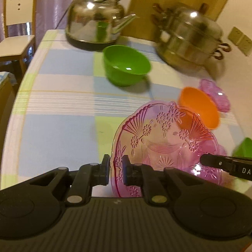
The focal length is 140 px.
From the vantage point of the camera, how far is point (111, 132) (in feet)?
1.104

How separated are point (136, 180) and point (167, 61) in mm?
592

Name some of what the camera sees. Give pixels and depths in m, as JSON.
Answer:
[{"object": "steel kettle", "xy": [97, 21], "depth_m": 0.392}, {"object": "pink patterned plate", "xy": [165, 143], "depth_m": 0.217}, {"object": "green bowl", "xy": [125, 64], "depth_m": 0.451}, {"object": "stacked steel pot", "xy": [190, 39], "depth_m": 0.440}, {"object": "orange bowl", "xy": [199, 107], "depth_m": 0.426}, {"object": "checked worktop", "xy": [58, 120], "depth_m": 0.308}]

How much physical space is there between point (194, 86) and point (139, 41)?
34.2cm

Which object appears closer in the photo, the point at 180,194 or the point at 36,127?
the point at 180,194

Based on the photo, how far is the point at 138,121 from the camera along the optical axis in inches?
7.54

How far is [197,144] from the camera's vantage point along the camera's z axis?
0.703 feet

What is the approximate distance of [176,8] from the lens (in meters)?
0.397

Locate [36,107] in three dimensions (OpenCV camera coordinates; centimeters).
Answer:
(-21.9, -4.5, 30.5)

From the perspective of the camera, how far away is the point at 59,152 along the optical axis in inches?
10.76

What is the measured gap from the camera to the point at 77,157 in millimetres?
280

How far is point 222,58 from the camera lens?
20.15 inches

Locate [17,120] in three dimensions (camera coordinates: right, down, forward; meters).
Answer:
(-0.252, -0.011, 0.271)

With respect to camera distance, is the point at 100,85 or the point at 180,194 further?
the point at 100,85

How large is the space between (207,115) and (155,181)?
415 mm

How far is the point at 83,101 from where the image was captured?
0.357 m

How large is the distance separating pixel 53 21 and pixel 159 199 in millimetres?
1650

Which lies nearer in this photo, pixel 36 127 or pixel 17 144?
pixel 17 144
